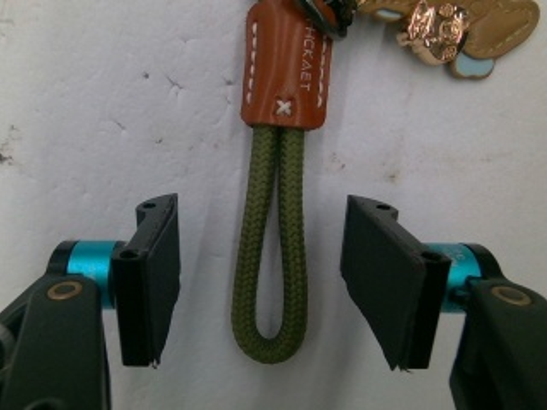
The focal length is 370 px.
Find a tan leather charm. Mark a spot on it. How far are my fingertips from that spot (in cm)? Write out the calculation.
Where the fingertips would meet: pixel (259, 226), depth ≈ 11.2 cm
Tan leather charm: pixel (288, 46), depth ≈ 9.6 cm
Forward = object depth − fingertip depth = 9.6 − 11.2 = -1.6 cm
Right of the fingertips ≈ 0.6 cm
Down from the fingertips ≈ -4.8 cm
Straight-line distance = √(forward² + right² + down²) = √((-1.6)² + 0.6² + (-4.8)²) = 5.1 cm
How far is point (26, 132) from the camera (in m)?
0.12
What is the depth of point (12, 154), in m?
0.12
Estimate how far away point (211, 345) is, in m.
0.11
